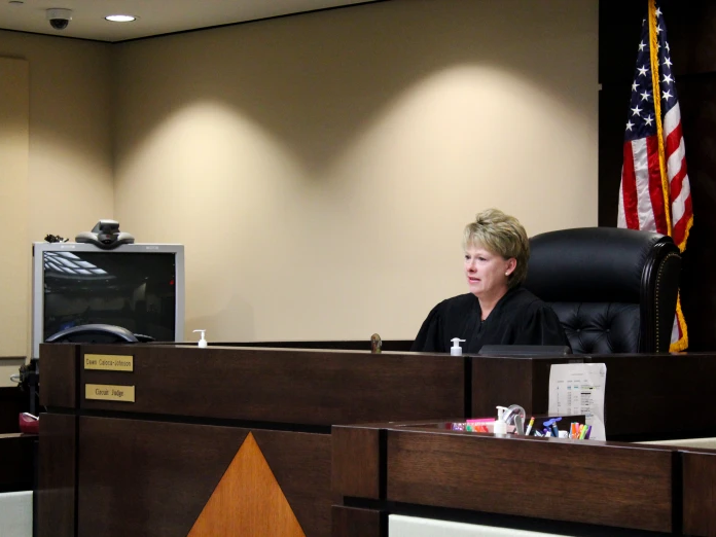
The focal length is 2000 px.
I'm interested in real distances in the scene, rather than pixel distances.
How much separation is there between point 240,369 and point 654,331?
1434mm

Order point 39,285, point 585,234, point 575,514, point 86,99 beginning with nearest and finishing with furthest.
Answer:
point 575,514
point 585,234
point 39,285
point 86,99

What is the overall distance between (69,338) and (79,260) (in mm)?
3554

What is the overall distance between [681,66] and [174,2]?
3264 millimetres

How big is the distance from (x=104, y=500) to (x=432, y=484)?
277 centimetres

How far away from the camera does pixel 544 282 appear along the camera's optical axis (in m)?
6.78

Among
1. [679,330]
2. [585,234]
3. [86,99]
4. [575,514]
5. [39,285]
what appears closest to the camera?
[575,514]

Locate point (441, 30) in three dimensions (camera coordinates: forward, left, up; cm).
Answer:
(1020, -43, 121)

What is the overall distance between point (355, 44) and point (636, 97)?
254cm

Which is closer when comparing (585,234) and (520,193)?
(585,234)

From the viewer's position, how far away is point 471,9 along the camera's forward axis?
10.0 meters

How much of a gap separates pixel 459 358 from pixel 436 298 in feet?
17.7

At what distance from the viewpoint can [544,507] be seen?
326 cm

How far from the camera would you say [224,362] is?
18.6 feet

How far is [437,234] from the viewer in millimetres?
10232

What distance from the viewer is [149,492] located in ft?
19.4

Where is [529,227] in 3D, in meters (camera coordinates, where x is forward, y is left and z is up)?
(9.59, -0.82, 0.19)

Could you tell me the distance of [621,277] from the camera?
6.42 meters

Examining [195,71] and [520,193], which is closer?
[520,193]

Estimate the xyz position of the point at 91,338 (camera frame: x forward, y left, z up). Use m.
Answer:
(7.44, 0.99, -0.26)

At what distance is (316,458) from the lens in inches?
208

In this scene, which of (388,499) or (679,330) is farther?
(679,330)

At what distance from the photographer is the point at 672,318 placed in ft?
20.9
